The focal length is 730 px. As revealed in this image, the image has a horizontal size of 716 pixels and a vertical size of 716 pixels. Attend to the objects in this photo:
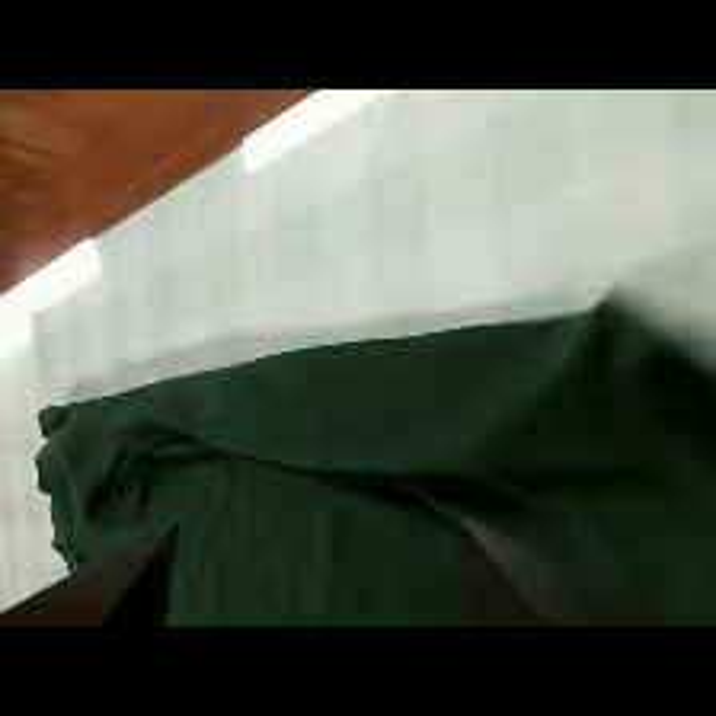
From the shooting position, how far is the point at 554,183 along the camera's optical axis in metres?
0.313

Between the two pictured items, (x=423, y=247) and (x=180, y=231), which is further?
(x=180, y=231)

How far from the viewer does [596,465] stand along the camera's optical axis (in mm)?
299

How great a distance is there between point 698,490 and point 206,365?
1.097 ft

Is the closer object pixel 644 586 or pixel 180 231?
pixel 644 586

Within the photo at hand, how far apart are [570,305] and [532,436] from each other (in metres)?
0.058

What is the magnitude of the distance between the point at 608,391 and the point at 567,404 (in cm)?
1.7

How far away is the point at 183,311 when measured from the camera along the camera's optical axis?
1.773ft

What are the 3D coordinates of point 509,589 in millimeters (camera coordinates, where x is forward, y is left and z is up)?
(158, -43, -41)

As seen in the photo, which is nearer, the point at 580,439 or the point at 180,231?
the point at 580,439

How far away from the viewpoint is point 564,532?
313 millimetres

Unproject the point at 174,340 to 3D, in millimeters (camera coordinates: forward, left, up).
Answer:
(553, 103, 43)

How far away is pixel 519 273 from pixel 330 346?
116mm

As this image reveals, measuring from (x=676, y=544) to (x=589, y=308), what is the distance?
0.326 ft

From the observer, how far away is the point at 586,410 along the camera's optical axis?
0.983ft

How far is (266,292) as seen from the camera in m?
0.466

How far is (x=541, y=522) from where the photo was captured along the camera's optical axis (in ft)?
1.050

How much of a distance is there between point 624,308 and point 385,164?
0.154 meters

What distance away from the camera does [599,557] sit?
30.3cm

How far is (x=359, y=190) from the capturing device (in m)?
0.401

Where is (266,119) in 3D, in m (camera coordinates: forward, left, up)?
(0.454, 0.027, 0.172)
